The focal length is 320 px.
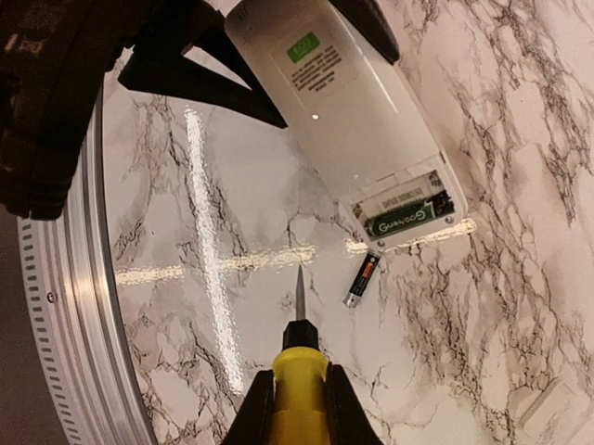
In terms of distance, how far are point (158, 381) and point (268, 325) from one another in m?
0.113

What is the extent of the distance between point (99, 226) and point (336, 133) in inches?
8.62

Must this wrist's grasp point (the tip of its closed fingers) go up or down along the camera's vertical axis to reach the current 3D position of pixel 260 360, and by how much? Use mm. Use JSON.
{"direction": "down", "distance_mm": 52}

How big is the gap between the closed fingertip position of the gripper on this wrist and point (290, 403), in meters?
0.017

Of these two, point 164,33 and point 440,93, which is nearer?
point 164,33

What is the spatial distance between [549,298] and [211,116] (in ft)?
1.010

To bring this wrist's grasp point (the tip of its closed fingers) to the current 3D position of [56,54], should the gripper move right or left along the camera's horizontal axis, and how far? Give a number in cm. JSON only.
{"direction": "left", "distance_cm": 3.5}

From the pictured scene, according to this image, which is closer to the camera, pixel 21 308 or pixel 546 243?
pixel 546 243

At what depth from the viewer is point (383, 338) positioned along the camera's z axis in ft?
0.690

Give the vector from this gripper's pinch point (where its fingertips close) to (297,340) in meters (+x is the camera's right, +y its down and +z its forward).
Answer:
(0.000, -0.010, 0.011)

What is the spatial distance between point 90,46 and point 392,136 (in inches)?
4.32

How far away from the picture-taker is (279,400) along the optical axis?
8.0 cm

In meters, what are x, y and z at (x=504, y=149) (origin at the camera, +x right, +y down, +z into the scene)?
(0.165, -0.054, 0.204)

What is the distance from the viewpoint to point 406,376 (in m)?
0.206

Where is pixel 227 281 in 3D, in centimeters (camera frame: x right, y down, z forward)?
(-4.5, 4.4, 22.6)

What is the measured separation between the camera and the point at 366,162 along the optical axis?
5.16 inches

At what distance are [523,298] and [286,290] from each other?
0.185m

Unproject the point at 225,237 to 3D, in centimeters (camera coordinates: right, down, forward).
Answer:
(-4.7, 1.3, 22.8)

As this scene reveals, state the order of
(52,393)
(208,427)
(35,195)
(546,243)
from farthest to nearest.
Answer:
(52,393) → (208,427) → (546,243) → (35,195)

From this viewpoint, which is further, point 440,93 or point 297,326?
point 440,93

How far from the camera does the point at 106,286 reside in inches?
9.42

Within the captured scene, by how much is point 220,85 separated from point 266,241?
0.125 m

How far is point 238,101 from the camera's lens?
5.03 inches

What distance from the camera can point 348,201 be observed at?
146mm

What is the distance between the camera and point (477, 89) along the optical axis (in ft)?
0.685

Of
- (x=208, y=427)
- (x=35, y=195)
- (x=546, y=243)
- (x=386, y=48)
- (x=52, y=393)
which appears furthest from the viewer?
(x=52, y=393)

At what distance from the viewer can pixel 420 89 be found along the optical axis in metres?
0.215
